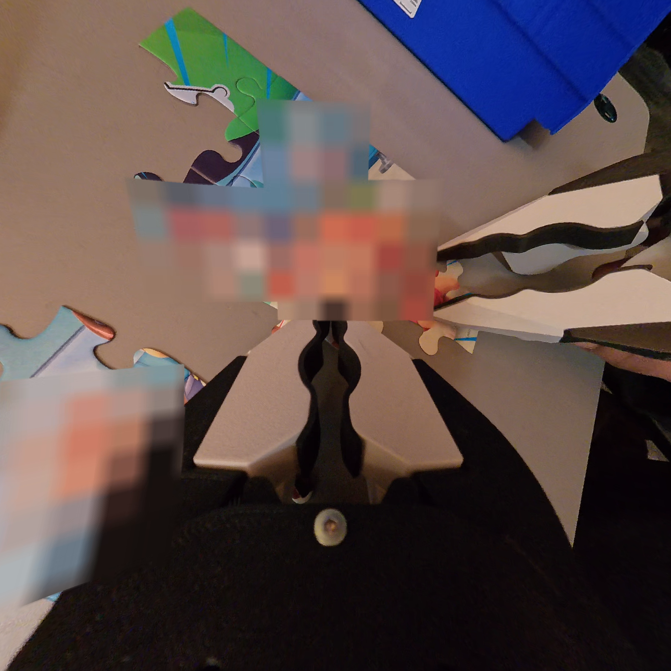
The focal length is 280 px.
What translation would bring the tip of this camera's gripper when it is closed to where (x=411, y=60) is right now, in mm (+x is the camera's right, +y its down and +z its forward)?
(58, -196, 63)

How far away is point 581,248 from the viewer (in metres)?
0.15

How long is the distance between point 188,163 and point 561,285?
269 millimetres

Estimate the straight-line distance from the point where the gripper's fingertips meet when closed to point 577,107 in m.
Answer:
0.21

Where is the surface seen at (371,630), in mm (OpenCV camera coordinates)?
(5, 41, 39)

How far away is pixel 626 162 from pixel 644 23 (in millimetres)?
84

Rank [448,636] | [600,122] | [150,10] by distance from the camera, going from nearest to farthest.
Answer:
[448,636] → [150,10] → [600,122]

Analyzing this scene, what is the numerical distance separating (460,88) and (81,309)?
0.29m

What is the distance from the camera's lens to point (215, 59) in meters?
0.16

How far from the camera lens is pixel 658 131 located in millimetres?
1944

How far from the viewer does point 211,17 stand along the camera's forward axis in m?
0.17

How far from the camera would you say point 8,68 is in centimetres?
12.8

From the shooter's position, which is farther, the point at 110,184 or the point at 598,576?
the point at 598,576

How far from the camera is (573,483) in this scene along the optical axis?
0.18 m

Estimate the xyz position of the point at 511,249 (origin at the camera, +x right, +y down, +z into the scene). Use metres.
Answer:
(0.100, -0.049, 0.159)

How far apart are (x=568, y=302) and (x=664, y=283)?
0.104ft

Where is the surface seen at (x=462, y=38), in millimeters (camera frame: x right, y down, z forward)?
(87, -203, 193)

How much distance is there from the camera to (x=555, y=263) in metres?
0.17

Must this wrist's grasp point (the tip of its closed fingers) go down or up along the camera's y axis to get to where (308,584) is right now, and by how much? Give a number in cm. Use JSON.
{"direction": "down", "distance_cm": 5.3}

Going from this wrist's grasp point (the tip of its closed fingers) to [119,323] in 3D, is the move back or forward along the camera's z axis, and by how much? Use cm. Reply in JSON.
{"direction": "back", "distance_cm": 3.0}

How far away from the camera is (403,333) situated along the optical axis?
167 millimetres

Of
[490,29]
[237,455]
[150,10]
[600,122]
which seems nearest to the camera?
[237,455]

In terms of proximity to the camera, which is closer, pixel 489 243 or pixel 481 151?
pixel 489 243

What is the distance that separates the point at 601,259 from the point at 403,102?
0.21 m

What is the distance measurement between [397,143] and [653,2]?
0.13m

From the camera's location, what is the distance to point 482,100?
215 mm

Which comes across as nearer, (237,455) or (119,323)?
(237,455)
